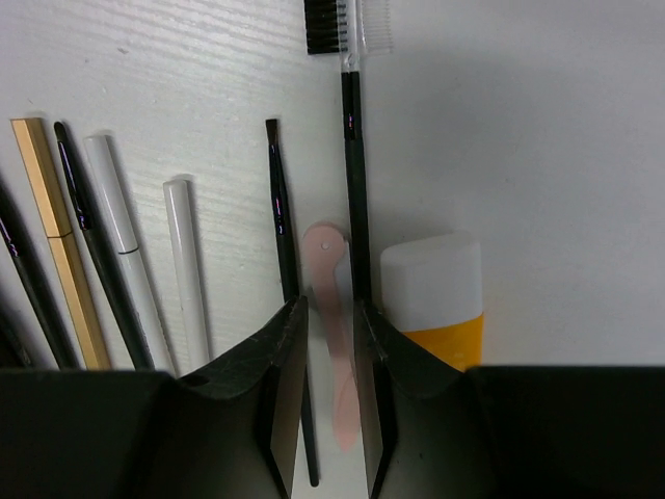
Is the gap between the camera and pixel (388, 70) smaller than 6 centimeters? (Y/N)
N.
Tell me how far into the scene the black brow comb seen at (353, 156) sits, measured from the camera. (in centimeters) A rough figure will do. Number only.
13
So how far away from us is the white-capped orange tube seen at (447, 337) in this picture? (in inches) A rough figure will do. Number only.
5
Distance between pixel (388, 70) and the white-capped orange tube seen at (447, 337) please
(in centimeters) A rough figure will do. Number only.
9
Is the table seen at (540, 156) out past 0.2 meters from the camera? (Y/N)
N.
